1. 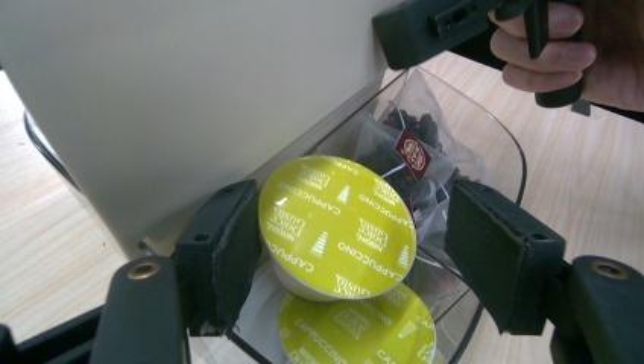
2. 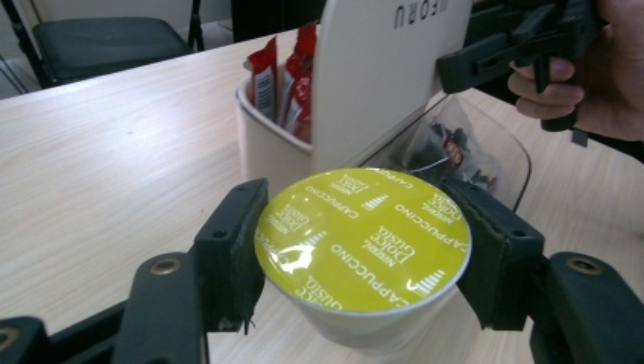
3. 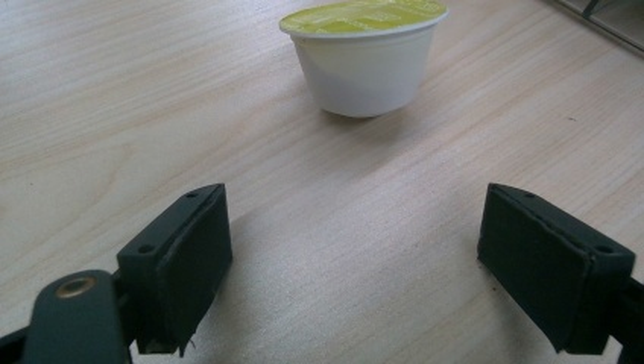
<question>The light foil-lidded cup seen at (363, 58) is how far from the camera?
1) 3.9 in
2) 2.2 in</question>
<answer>1</answer>
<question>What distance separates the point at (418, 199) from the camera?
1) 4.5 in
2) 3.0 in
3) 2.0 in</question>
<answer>1</answer>
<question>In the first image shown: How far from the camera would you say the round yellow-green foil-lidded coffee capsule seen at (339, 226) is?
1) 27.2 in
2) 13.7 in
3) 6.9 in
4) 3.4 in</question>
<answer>4</answer>
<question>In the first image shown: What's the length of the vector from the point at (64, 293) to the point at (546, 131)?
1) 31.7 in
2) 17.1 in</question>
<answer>2</answer>
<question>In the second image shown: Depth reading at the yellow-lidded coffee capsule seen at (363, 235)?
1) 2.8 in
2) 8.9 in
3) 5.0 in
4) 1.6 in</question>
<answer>1</answer>
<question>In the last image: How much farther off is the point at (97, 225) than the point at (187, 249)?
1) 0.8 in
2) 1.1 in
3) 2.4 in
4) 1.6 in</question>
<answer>4</answer>
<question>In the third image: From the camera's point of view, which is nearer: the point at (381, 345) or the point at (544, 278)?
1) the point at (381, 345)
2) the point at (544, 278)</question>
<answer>2</answer>
